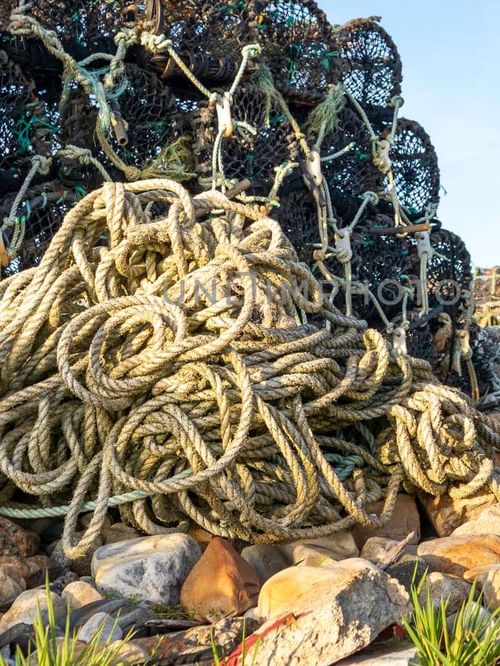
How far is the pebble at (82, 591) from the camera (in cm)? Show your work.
Endpoints: (68, 605), (97, 588)
Physical size ≈ 8.1 cm
Apparent size = √((97 - 68)² + (605 - 588)²) = 34 px
Focal length ≈ 800 px
Depth = focal length · physical size / apparent size = 800 · 8.1 / 34 = 190.6 cm
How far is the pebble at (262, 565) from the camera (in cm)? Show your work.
Endpoints: (246, 546), (269, 577)
Physical size ≈ 10.8 cm
Apparent size = √((269 - 246)² + (577 - 546)²) = 39 px
Depth = focal length · physical size / apparent size = 800 · 10.8 / 39 = 221.5 cm
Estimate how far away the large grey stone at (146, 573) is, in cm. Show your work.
Endpoints: (91, 561), (197, 561)
Physical size ≈ 26.5 cm
Apparent size = 197 - 91 = 106 px
Depth = focal length · physical size / apparent size = 800 · 26.5 / 106 = 200.0 cm
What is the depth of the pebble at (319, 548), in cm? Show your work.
Endpoints: (285, 554), (355, 541)
Physical size ≈ 20.1 cm
Apparent size = √((355 - 285)² + (554 - 541)²) = 71 px
Depth = focal length · physical size / apparent size = 800 · 20.1 / 71 = 226.5 cm
